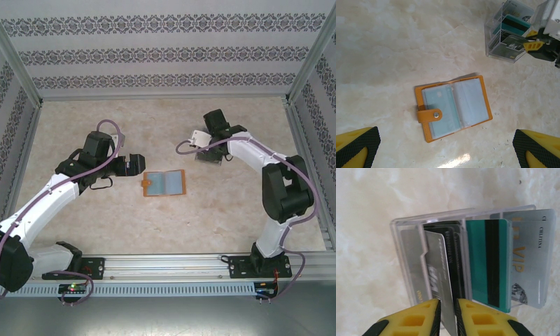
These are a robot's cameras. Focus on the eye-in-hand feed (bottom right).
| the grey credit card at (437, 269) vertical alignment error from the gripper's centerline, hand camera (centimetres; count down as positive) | -1.6 |
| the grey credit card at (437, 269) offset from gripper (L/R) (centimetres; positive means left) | +0.8 |
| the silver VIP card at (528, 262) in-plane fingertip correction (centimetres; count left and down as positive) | -7.5, -0.9 |
